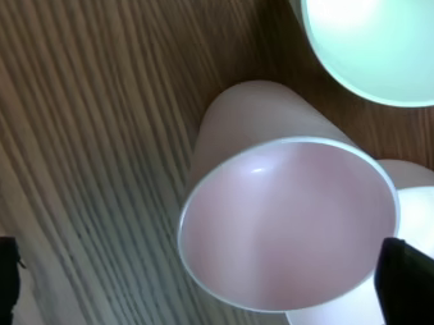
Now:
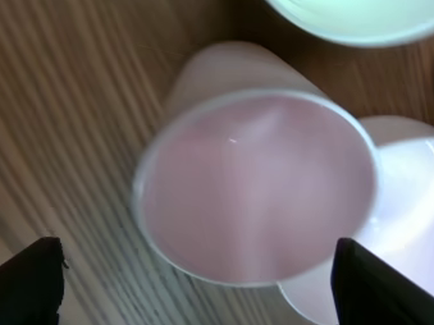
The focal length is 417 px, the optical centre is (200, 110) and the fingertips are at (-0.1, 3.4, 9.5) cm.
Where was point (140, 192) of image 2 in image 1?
[181, 219]
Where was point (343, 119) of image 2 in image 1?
[372, 168]
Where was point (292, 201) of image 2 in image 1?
[308, 237]
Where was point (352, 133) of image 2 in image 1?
[378, 181]
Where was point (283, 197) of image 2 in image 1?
[299, 232]
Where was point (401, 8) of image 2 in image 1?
[424, 80]
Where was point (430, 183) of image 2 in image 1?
[430, 226]
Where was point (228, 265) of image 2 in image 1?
[248, 291]
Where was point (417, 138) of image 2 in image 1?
[426, 186]
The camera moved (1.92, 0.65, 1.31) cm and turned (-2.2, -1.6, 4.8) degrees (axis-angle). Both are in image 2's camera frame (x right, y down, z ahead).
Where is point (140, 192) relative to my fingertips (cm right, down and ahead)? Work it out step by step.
Same point in image 1: (181, 219)
Lens distortion: small
With the camera's turn undone = (181, 219) rotated by (2.2, 1.6, -4.8) degrees = (201, 203)
Shift in x = 201 − 140 = 61 px
Pixels from centre = 201 − 200 = 1 px
Depth = (focal length × move right − pixels from centre × move ahead) / shift = (417 × 1.92 − 1 × 1.31) / 61 = (800.64 − 1.31) / 61 = 799.33 / 61 = 13.1 cm
Right of the camera = (x − centre x) × depth / focal length = (140 − 200) × 13.1 / 417 = -1.9 cm
Down from the camera = (y − centre y) × depth / focal length = (192 − 110) × 13.1 / 417 = 2.6 cm
From the fingertips = (right, down, depth) − fingertips = (-1.9, 2.6, 13.1) − (-0.1, 3.4, 9.5) = (-1.8, -0.8, 3.6) cm
Would the fingertips close on that exact spot? no
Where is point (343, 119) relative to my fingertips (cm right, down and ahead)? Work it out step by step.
Same point in image 1: (372, 168)
Lens distortion: small
With the camera's turn undone = (372, 168) rotated by (2.2, 1.6, -4.8) degrees = (389, 137)
Shift in x = 389 − 343 = 46 px
Pixels from centre = 389 − 200 = 189 px
Depth = (focal length × move right − pixels from centre × move ahead) / shift = (417 × 1.92 − 189 × 1.31) / 46 = (800.64 − 247.59) / 46 = 553.05 / 46 = 12.0 cm
Right of the camera = (x − centre x) × depth / focal length = (343 − 200) × 12.0 / 417 = 4.1 cm
Down from the camera = (y − centre y) × depth / focal length = (119 − 110) × 12.0 / 417 = 0.3 cm
From the fingertips = (right, down, depth) − fingertips = (4.1, 0.3, 12.0) − (-0.1, 3.4, 9.5) = (4.2, -3.1, 2.5) cm
Would the fingertips close on that exact spot? no
